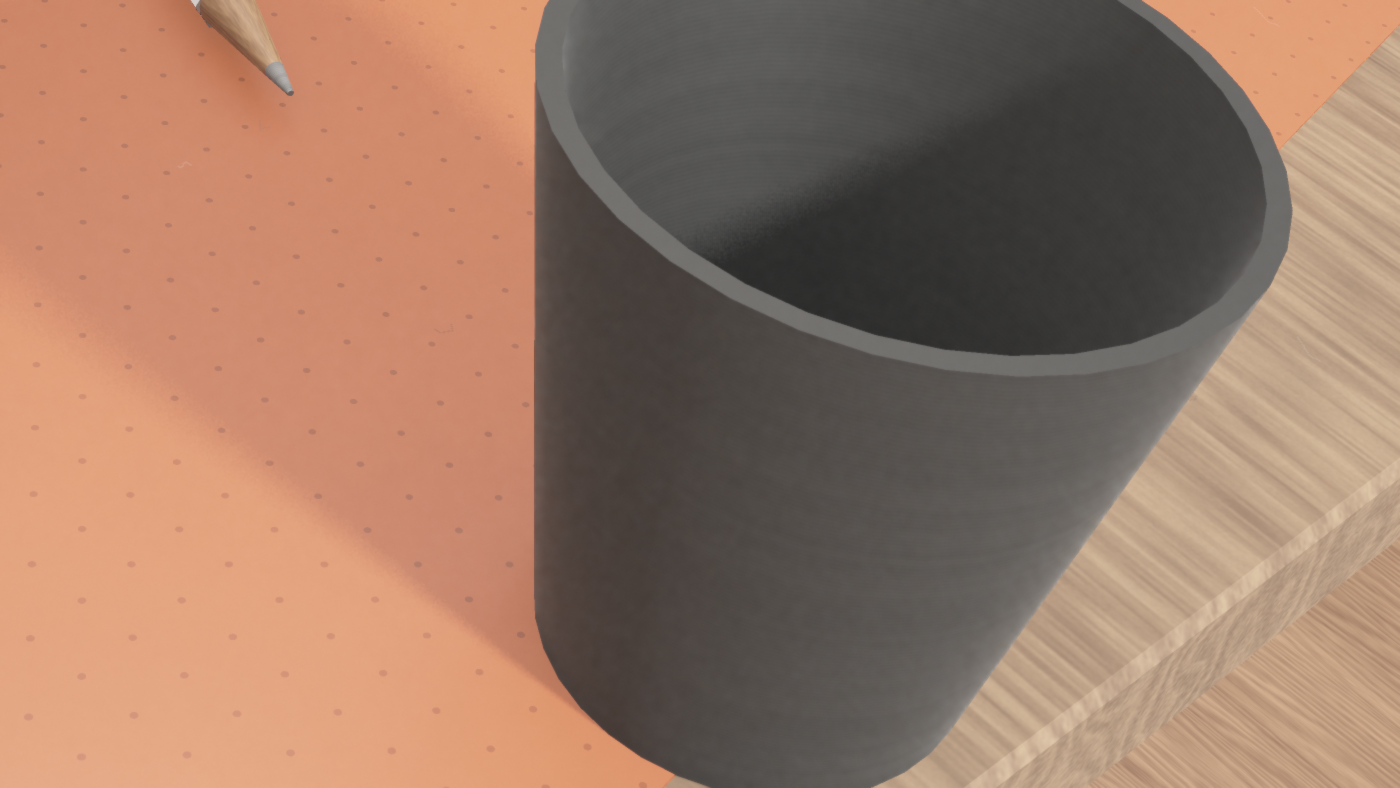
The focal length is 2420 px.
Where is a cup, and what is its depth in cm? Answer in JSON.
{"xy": [818, 463], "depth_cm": 25.3}
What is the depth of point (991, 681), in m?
0.329
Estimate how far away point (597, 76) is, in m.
0.287
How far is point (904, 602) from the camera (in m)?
0.272
